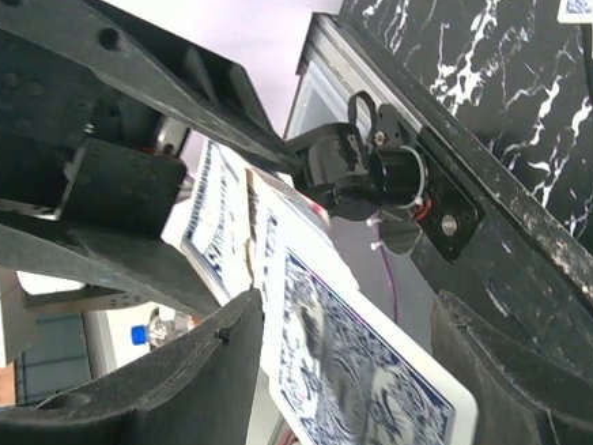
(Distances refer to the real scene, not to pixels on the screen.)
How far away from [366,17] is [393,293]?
33.3 centimetres

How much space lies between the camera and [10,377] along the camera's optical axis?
232.7 centimetres

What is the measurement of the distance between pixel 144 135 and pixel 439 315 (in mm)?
180

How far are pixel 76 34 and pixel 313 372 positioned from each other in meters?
0.145

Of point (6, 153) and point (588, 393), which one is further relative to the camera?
point (6, 153)

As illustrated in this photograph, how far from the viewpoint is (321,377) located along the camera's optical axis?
0.486ft

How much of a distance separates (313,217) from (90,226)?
0.135m

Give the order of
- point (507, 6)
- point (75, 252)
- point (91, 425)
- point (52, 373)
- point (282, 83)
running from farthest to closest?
point (52, 373) > point (282, 83) > point (507, 6) > point (75, 252) > point (91, 425)

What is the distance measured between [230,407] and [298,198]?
0.074 m

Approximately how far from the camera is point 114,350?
2521mm

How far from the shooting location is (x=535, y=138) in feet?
1.397

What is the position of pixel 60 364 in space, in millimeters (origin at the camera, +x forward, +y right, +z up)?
(2418, -1025, -619)

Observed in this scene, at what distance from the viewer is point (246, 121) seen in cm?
21.9

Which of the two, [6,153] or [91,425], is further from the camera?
[6,153]

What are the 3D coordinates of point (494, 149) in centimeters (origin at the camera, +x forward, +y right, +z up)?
(46.8, 17.9, 6.6)

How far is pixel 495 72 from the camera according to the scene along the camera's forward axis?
461mm

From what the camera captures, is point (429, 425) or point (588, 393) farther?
point (429, 425)

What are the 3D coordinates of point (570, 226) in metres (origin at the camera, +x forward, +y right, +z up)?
(0.399, 0.215, -0.003)

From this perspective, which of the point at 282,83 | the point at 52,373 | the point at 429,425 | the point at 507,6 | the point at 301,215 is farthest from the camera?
the point at 52,373

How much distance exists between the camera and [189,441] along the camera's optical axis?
0.085 m

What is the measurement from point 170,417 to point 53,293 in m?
0.509

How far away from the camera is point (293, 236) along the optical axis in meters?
0.156

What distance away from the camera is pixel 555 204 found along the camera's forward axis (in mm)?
411
